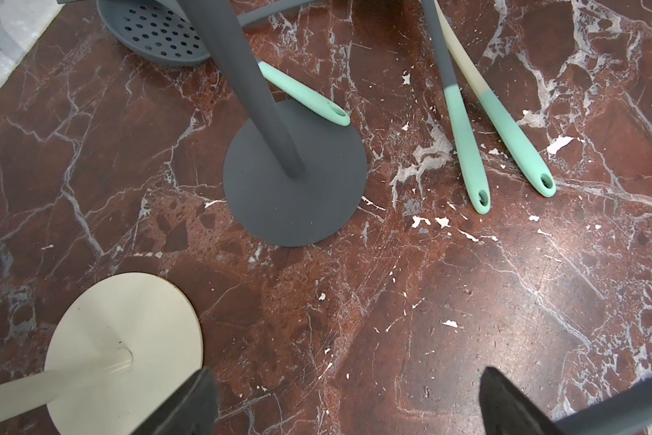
offset fingertips→the grey skimmer at pixel column 159, row 32, gripper frame, all three axes
Use centimeters. Leave out the unit. Count right and up and forward as positive. (-17.9, 9.6, 26.7)
